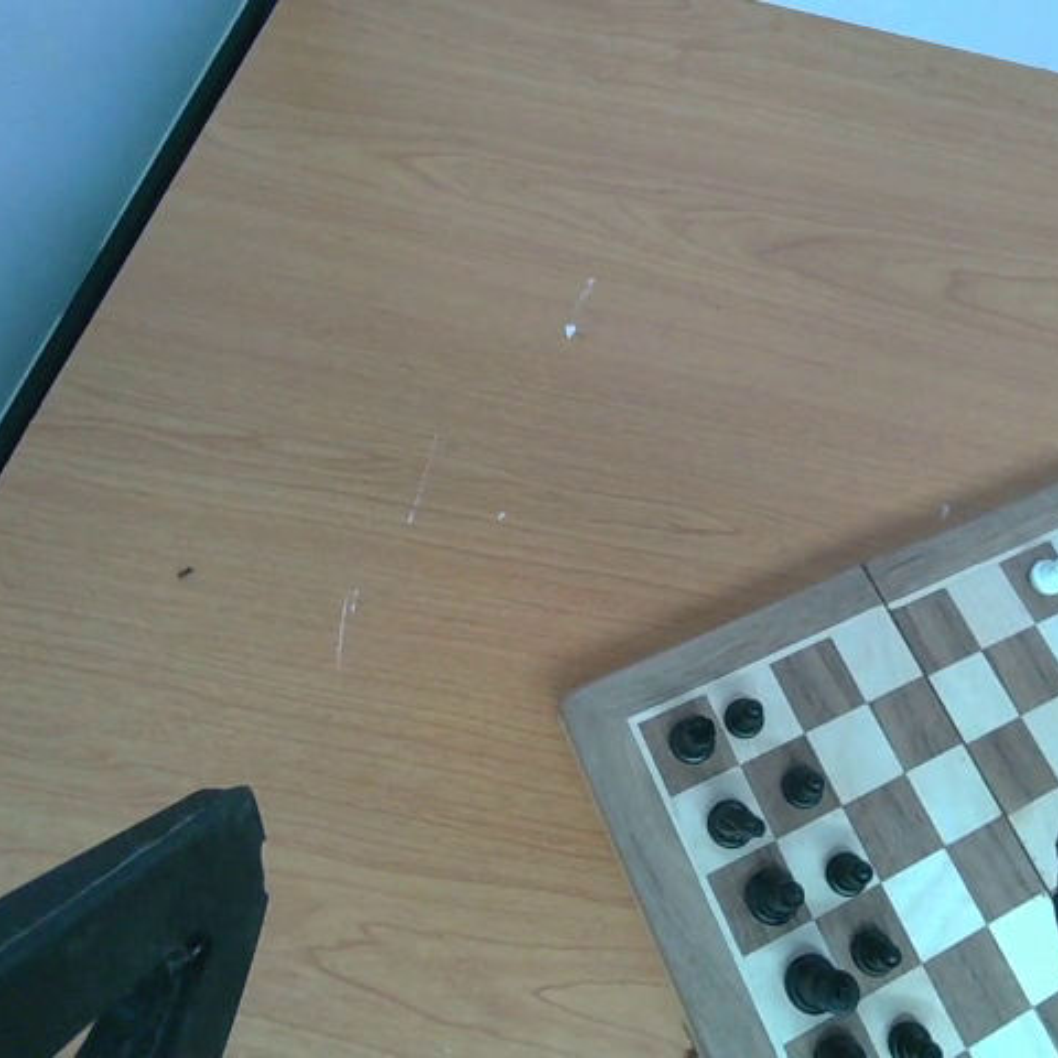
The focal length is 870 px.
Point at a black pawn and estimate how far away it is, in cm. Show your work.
Location: (823, 990)
Edges: (785, 984), (856, 984)
Size in pixels = 856 - 785 = 71 px
Physical size ≈ 2.4 cm
Depth = focal length · physical size / size in pixels = 870 · 2.4 / 71 = 29.4 cm
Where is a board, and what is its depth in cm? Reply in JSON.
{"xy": [920, 677], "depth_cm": 35.6}
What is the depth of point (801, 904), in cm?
29.3
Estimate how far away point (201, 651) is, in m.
0.350
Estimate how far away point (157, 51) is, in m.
0.495
